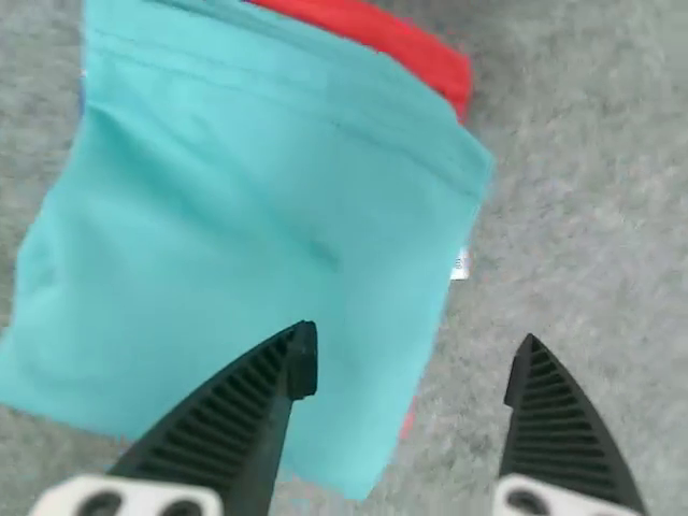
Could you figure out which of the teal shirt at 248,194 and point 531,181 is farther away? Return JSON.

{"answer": "point 531,181"}

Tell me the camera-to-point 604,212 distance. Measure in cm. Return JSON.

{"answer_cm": 25.5}

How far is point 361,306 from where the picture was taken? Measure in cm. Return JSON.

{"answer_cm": 19.4}

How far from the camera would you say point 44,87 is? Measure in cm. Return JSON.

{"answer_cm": 20.0}

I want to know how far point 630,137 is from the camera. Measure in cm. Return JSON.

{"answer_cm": 25.2}

